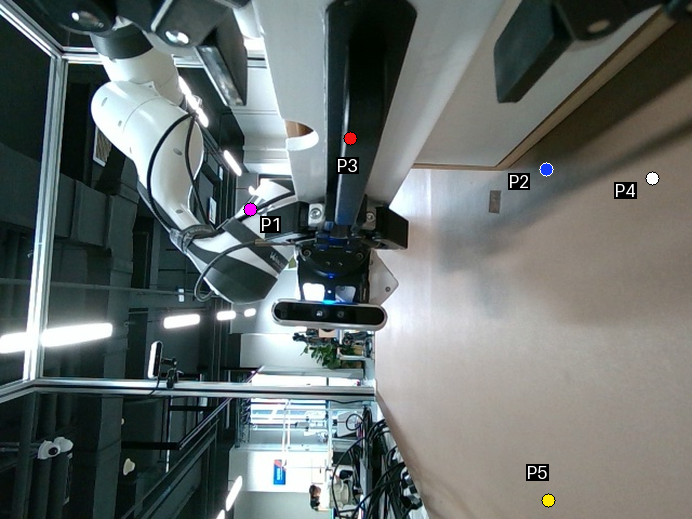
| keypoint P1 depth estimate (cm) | 61 |
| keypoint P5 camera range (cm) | 32 |
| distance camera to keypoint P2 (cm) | 33 |
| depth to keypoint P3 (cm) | 15 |
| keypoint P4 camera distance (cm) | 22 |
